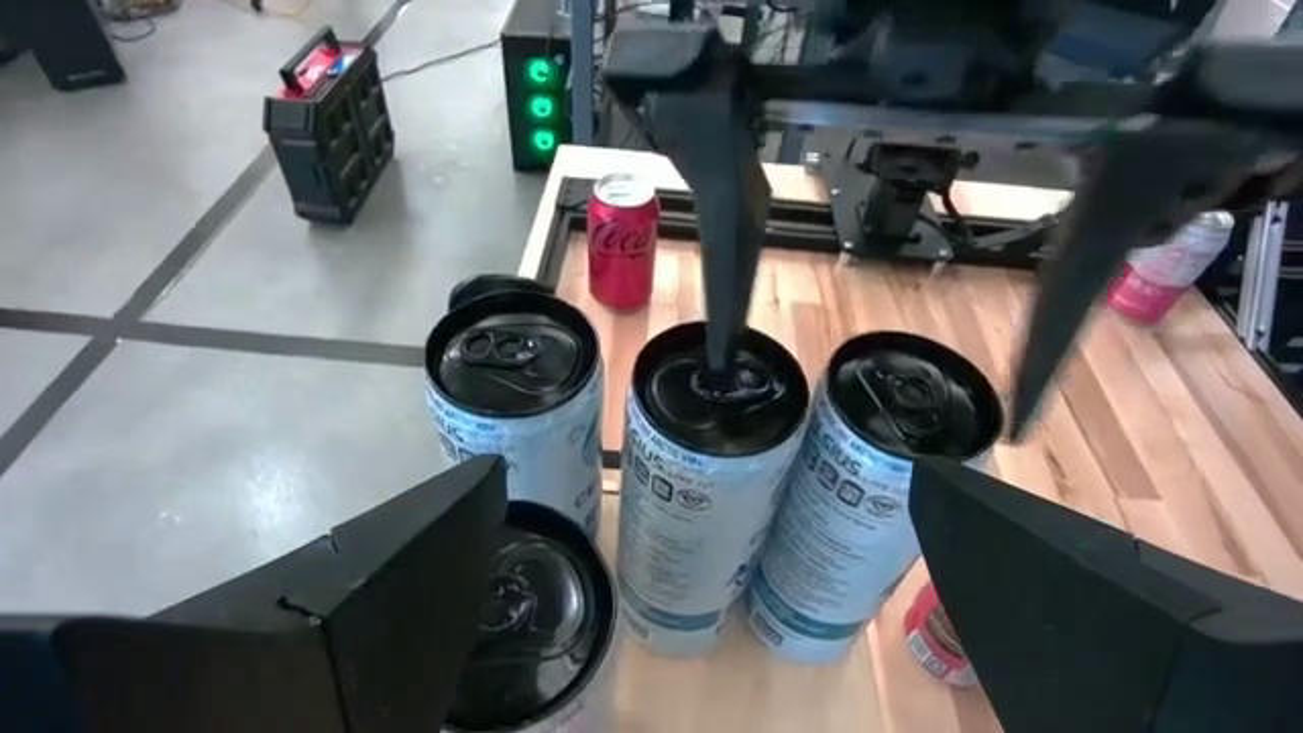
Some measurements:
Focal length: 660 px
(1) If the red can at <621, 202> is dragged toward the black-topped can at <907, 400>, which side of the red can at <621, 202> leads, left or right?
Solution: Right.
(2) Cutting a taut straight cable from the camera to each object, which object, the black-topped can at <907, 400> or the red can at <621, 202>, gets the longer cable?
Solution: The red can.
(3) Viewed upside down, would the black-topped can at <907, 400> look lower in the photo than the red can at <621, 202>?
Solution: No.
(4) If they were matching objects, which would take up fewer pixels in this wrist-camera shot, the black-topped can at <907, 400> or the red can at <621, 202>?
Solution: The red can.
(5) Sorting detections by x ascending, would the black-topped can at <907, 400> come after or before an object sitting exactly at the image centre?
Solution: After.
